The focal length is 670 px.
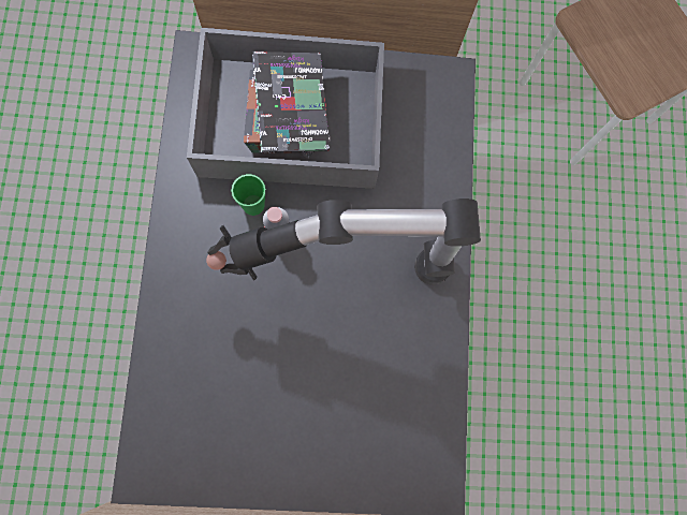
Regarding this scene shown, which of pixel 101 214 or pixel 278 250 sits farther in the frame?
pixel 101 214

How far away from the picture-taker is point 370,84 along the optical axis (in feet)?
5.193

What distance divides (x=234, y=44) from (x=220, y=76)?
0.094 metres

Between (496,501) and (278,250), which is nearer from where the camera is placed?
(278,250)

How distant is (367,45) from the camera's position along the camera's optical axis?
4.841ft

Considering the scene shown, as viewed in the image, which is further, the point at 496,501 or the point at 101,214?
the point at 101,214

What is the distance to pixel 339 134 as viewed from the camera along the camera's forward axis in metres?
1.552

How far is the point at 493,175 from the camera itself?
254.8 cm

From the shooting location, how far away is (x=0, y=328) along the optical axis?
2.368m

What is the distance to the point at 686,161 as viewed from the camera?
258.7 centimetres

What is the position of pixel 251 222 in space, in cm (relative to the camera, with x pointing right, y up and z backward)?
(-20.4, 7.8, -150.3)

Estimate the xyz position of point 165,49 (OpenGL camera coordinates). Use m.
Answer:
(-0.682, 0.799, -2.619)

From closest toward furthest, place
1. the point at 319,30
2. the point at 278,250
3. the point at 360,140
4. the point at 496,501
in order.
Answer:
the point at 278,250 → the point at 360,140 → the point at 319,30 → the point at 496,501

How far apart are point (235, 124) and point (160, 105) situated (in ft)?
3.746

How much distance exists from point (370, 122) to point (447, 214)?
520 mm

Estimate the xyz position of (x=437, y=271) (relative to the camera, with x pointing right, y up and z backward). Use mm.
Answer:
(194, -30, -1371)

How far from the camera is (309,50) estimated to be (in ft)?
4.971

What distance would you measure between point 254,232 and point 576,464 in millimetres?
1645

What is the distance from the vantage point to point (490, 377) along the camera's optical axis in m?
2.378

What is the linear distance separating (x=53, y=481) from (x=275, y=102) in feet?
5.151

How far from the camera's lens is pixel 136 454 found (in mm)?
1388

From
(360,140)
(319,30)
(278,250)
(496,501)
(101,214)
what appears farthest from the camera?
(101,214)

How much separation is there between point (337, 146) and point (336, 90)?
5.51 inches
